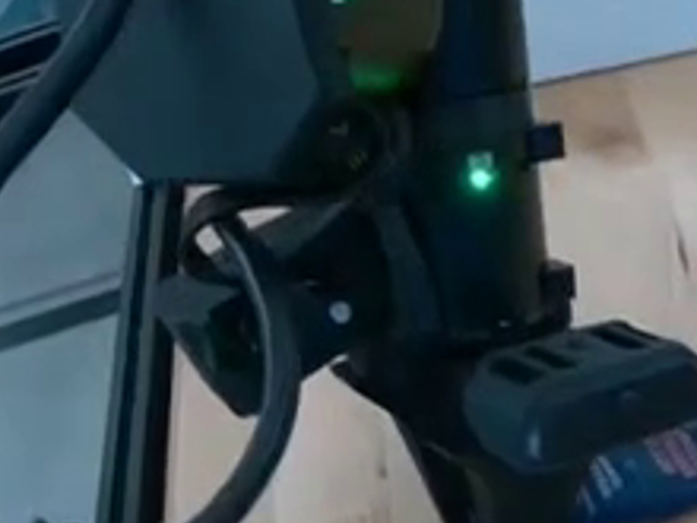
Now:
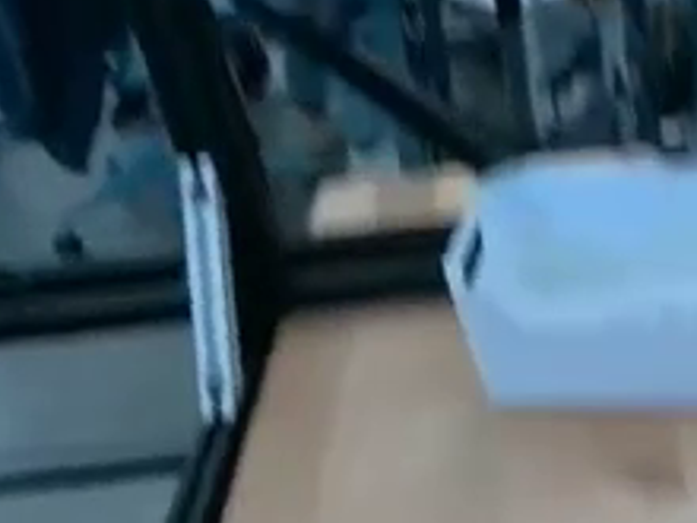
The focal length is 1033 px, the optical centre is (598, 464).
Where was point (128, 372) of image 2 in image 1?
[85, 201]
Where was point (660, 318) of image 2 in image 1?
out of view
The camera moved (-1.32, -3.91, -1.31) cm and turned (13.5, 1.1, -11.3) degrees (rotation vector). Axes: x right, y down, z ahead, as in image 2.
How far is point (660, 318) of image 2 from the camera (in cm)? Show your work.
Same point in image 1: out of view, so can't triangulate
Depth by eye: about 53.1 cm
